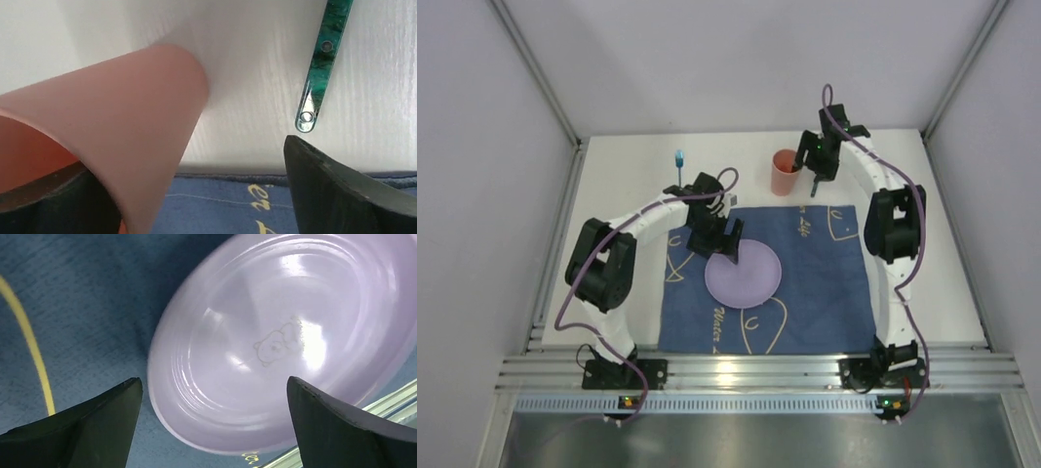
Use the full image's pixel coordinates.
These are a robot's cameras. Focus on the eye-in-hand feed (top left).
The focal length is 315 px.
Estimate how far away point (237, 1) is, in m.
0.183
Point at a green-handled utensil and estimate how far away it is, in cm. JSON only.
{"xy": [332, 25], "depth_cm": 16.4}
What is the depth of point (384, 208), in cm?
6.8
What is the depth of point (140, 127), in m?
0.126
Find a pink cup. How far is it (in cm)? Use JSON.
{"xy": [120, 113], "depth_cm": 12.3}
